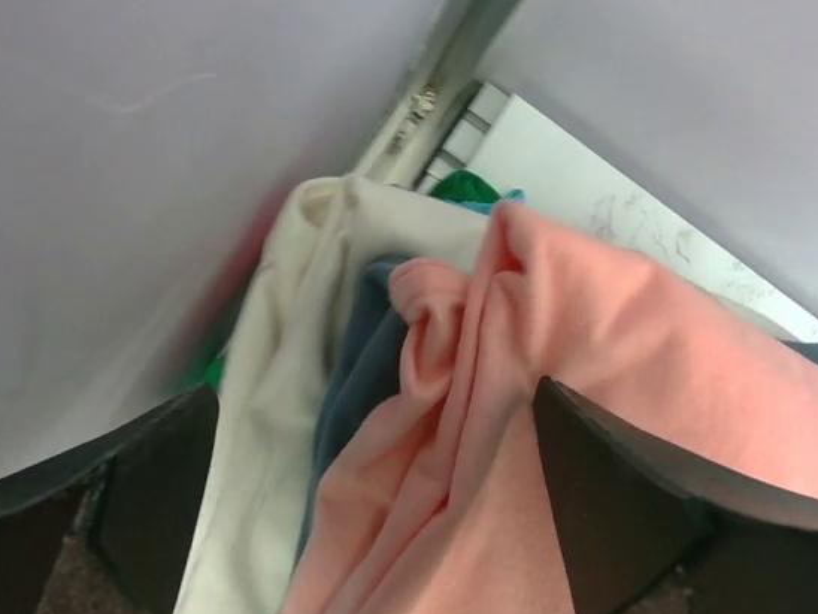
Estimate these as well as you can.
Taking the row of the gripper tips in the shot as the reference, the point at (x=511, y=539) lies below it.
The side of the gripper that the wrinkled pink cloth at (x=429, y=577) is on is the right.
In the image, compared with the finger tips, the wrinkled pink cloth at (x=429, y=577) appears lower.
